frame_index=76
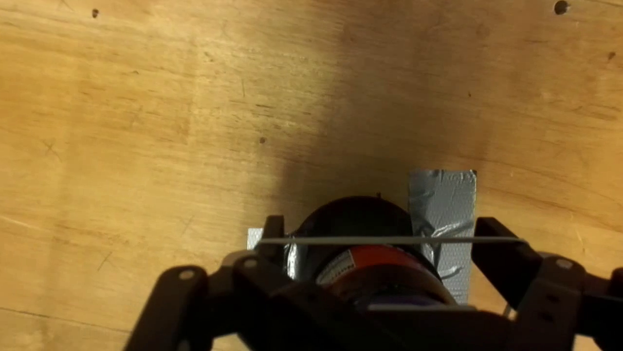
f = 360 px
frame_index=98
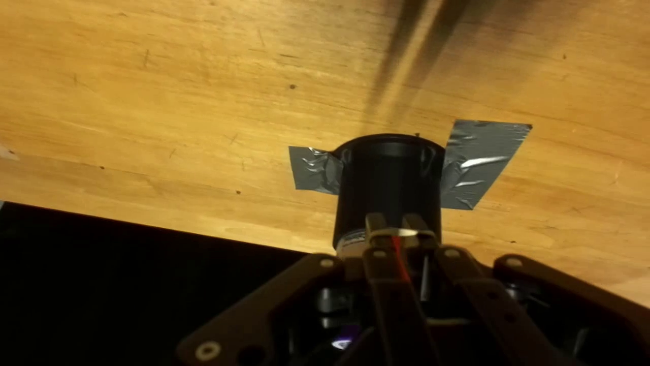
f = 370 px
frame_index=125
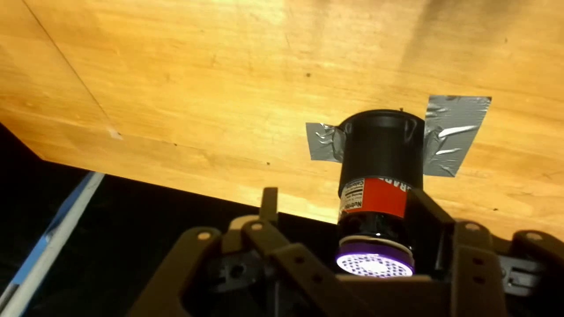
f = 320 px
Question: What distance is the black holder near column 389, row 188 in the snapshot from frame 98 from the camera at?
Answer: Depth: 26.0 centimeters.

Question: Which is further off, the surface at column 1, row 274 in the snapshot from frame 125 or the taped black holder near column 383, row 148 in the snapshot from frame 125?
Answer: Farther: the surface at column 1, row 274 in the snapshot from frame 125

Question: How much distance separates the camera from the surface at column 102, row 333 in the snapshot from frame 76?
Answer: It's roughly 26.7 centimeters from the lens.

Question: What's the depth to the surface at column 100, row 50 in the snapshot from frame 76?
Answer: Looks like 24.5 centimeters.

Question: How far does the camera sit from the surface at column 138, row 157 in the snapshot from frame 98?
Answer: The depth is 33.8 centimeters.

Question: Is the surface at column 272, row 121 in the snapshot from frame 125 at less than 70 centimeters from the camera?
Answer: yes

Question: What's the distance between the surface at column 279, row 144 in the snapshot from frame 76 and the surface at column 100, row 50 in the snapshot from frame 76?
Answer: They're about 13.7 centimeters apart.

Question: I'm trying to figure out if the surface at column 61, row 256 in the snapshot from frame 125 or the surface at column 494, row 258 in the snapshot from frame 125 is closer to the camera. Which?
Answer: The nearer one is the surface at column 494, row 258 in the snapshot from frame 125.

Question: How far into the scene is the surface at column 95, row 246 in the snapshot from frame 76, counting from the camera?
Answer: Close to 26.0 centimeters.

